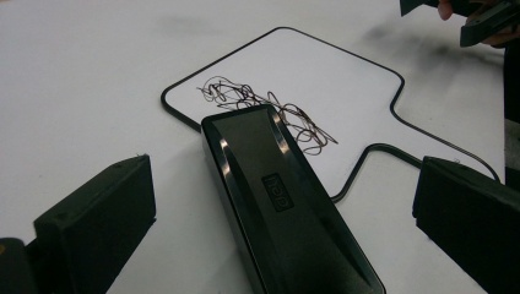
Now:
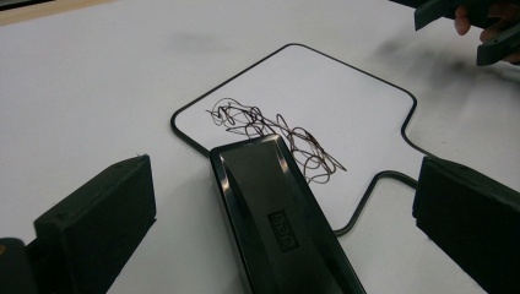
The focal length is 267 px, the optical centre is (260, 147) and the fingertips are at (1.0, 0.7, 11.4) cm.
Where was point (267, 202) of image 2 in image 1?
[261, 166]
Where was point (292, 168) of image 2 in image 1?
[285, 135]
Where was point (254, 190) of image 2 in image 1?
[247, 155]
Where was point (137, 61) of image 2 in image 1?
[125, 42]
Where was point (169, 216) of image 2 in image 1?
[164, 188]
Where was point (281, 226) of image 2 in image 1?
[275, 188]
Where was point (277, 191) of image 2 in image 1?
[271, 156]
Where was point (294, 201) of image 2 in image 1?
[288, 165]
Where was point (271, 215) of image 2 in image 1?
[265, 178]
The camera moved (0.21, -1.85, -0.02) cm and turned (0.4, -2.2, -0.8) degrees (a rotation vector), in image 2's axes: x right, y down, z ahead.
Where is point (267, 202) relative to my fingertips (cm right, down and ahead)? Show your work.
In image 1: (261, 166)
Lens distortion: small
Without the rotation = (261, 166) rotated by (-0.4, 2.2, 0.8) degrees = (271, 168)
Shift in y = 168 - 202 = -34 px
Pixels from centre = 168 - 147 = 21 px
Depth = (focal length × move down - pixels from centre × move ahead) / shift = (267 × (-1.85) - 21 × (-0.02)) / (-34) = (-493.95 - (-0.42)) / (-34) = -493.53 / (-34) = 14.5 cm
Right of the camera = (x - centre x) × depth / focal length = (267 - 260) × 14.5 / 267 = 0.4 cm
Down from the camera = (y - centre y) × depth / focal length = (202 - 147) × 14.5 / 267 = 3.0 cm
Offset = (right, down, depth) - fingertips = (0.4, 3.0, 14.5) - (1.0, 0.7, 11.4) = (-0.6, 2.3, 3.1) cm
Would closing now pinch that exact spot? no
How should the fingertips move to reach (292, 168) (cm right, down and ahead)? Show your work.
In image 1: (285, 135)
Lens distortion: small
Without the rotation = (285, 135) rotated by (-0.4, 2.2, 0.8) degrees = (296, 137)
Shift in y = 137 - 168 = -31 px
Pixels from centre = 137 - 147 = -10 px
Depth = (focal length × move down - pixels from centre × move ahead) / shift = (267 × (-1.85) - (-10) × (-0.02)) / (-31) = (-493.95 - 0.2) / (-31) = -494.15 / (-31) = 15.9 cm
Right of the camera = (x - centre x) × depth / focal length = (292 - 260) × 15.9 / 267 = 1.9 cm
Down from the camera = (y - centre y) × depth / focal length = (168 - 147) × 15.9 / 267 = 1.3 cm
Offset = (right, down, depth) - fingertips = (1.9, 1.3, 15.9) - (1.0, 0.7, 11.4) = (0.9, 0.6, 4.5) cm
Would closing now pinch that exact spot? no
